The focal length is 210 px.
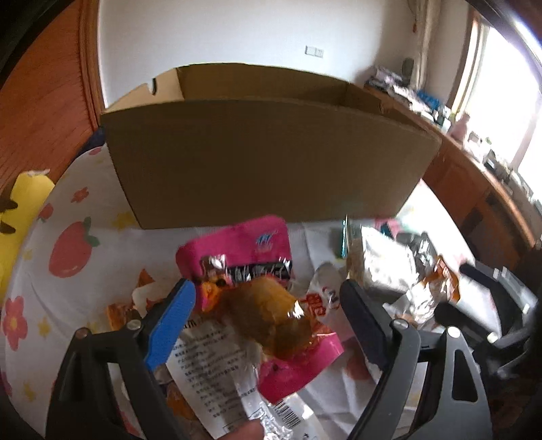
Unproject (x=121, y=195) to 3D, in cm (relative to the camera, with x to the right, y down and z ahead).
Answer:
(-18.6, -3.8, 21.3)

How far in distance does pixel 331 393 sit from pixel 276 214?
0.545 ft

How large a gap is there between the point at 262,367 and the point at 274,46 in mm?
1979

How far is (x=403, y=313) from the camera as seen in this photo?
13.7 centimetres

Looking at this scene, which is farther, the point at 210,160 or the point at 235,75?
the point at 235,75

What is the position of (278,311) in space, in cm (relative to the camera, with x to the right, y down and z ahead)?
(0.5, 4.7, 10.6)

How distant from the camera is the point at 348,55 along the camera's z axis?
1.350 metres

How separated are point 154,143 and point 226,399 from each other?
169 mm

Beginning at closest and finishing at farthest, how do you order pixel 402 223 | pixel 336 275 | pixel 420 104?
pixel 336 275, pixel 402 223, pixel 420 104

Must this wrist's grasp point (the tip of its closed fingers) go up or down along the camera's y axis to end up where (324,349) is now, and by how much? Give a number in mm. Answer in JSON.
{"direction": "down", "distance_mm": 34}

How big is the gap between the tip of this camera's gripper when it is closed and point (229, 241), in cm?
3.5

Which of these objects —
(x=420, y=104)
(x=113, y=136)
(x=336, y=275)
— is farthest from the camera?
(x=420, y=104)

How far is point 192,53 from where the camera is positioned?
1.209 m

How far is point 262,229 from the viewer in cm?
13.4

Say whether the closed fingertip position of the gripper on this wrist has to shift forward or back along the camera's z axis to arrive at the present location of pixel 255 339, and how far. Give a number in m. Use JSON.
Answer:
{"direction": "back", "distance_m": 0.026}

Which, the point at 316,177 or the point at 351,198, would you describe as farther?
the point at 351,198

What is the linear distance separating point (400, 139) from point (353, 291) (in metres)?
0.143

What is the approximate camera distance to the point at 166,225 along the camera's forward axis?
0.187m

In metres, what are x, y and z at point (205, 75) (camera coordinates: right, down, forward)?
(-0.104, -0.241, 0.260)

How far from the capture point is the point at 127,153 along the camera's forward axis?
11.9 centimetres

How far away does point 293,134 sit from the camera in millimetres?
135

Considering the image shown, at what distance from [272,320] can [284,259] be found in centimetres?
4.7

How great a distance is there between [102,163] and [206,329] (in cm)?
32.5

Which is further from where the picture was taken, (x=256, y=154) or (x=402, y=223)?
(x=402, y=223)

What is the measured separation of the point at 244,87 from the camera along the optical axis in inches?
11.37

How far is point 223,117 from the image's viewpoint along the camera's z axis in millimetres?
117

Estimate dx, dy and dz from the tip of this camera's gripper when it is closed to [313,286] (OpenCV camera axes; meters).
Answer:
(0.034, 0.013, 0.024)
